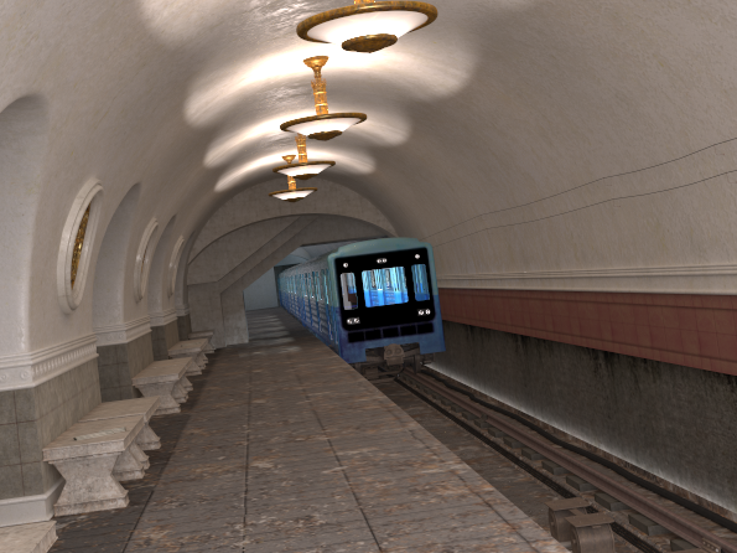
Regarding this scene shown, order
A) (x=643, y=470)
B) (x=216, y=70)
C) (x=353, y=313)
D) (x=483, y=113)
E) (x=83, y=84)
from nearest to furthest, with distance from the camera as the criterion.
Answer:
(x=83, y=84), (x=216, y=70), (x=643, y=470), (x=483, y=113), (x=353, y=313)

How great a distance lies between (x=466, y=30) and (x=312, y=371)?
8599mm

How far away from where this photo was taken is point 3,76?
5.78 m

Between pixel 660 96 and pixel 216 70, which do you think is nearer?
pixel 660 96

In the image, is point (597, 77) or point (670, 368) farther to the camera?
point (670, 368)

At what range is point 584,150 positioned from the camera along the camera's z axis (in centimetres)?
1147

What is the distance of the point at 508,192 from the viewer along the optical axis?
15194 mm

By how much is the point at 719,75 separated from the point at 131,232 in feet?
26.6

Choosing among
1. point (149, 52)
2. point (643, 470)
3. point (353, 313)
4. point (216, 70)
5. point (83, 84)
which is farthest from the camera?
point (353, 313)

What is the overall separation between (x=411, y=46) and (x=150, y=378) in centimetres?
556

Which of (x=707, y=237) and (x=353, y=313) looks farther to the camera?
(x=353, y=313)

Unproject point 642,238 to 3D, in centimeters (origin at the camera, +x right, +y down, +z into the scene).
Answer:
(269, -38, 1096)

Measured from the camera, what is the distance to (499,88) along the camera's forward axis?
39.3 ft

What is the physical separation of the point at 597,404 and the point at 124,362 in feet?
19.5

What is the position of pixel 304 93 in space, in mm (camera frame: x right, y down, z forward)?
(-876, -2485, 14790)

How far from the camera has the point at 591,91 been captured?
1015 cm

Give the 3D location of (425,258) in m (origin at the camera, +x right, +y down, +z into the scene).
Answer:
(1.15, -0.37, 22.37)

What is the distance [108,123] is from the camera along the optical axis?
29.7 ft

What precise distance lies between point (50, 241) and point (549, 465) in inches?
264

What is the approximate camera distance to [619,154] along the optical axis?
34.8ft

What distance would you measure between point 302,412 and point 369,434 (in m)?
2.43

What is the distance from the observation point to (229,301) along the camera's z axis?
2907cm

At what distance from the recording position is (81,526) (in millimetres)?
7719
